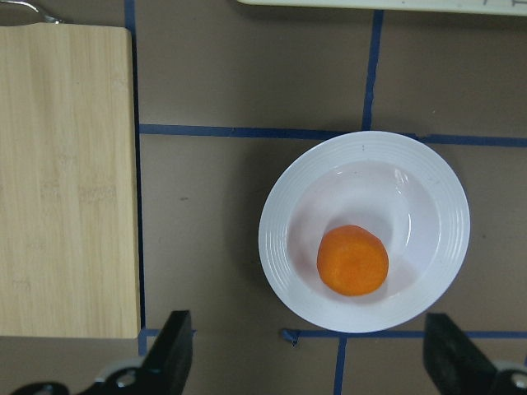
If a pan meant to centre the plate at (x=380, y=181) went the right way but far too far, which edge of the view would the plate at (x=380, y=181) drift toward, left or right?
left
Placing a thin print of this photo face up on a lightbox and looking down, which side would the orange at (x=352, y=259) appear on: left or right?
right
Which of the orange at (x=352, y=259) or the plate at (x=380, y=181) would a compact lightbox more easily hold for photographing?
the orange
